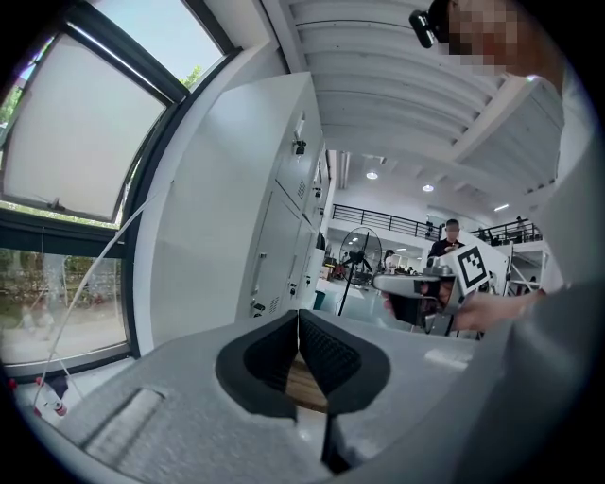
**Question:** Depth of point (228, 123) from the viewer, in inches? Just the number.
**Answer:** 14.3

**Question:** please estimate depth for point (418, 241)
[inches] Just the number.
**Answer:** 198.9

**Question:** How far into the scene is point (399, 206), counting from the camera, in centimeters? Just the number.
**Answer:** 526.9

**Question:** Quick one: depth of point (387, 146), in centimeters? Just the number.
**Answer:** 137.0

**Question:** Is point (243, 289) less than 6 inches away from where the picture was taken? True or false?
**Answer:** false

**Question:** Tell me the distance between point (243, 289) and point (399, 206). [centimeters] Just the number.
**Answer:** 675.5

